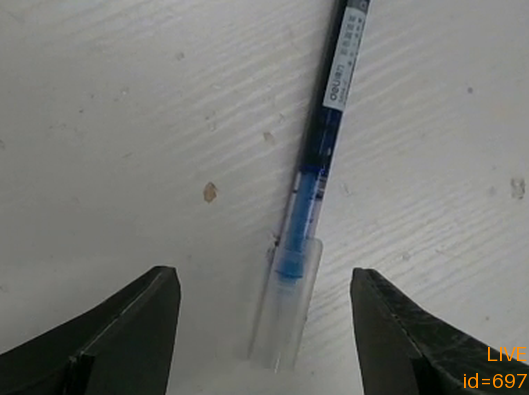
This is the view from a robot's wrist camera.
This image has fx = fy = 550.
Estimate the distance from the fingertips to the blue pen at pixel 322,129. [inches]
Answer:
1.9
